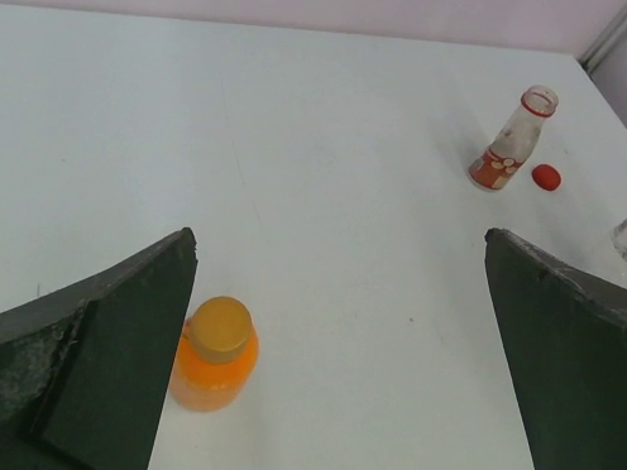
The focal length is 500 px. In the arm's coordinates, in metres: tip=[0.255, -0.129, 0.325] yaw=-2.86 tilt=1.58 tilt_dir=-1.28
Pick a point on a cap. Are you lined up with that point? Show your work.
Cap: pixel (221, 321)
Spot straight below the gripper: (225, 454)
Offset right in the picture ≈ -0.023 m
Offset up in the picture ≈ 0.056 m
Picture right, in the arm's axes = (cos(yaw), sin(yaw)) = (cos(-2.86), sin(-2.86)) = (-0.961, -0.278)
Picture up, in the arm's axes = (-sin(yaw), cos(yaw)) = (0.278, -0.961)
Move = offset right × picture right + offset up × picture up = -0.023 × (-0.961, -0.278) + 0.056 × (0.278, -0.961) = (0.038, -0.047) m
Goal = tip + move = (0.255, -0.129) + (0.038, -0.047) = (0.293, -0.176) m
Distance to move = √(0.038² + (-0.047)²) = 0.060 m
Lined up (within 0.02 m)? 0.060 ≥ 0.02, so no
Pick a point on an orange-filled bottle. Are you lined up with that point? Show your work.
Orange-filled bottle: pixel (219, 346)
Spot straight below the gripper: (225, 454)
Offset right in the picture ≈ -0.022 m
Offset up in the picture ≈ 0.040 m
Picture right, in the arm's axes = (cos(yaw), sin(yaw)) = (cos(-2.86), sin(-2.86)) = (-0.961, -0.278)
Picture up, in the arm's axes = (-sin(yaw), cos(yaw)) = (0.278, -0.961)
Move = offset right × picture right + offset up × picture up = -0.022 × (-0.961, -0.278) + 0.040 × (0.278, -0.961) = (0.032, -0.032) m
Goal = tip + move = (0.255, -0.129) + (0.032, -0.032) = (0.287, -0.161) m
Distance to move = √(0.032² + (-0.032)²) = 0.045 m
Lined up (within 0.02 m)? 0.045 ≥ 0.02, so no
